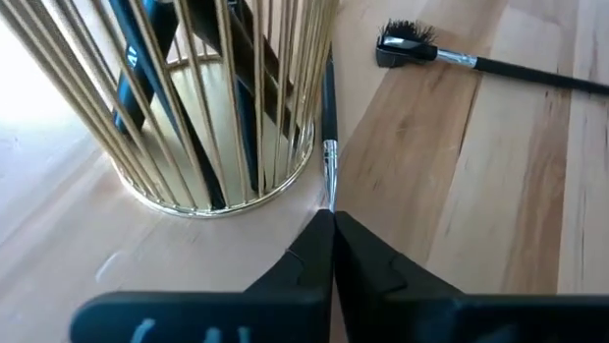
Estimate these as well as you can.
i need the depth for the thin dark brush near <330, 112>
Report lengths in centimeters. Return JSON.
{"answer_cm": 12.4}
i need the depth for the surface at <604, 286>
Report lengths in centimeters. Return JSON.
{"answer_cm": 10.4}
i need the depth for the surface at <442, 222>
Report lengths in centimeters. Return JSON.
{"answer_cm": 11.1}
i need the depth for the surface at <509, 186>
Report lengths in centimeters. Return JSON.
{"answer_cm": 12.0}
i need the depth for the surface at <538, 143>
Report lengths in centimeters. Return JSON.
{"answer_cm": 13.1}
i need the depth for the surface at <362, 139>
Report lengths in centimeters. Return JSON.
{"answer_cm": 12.5}
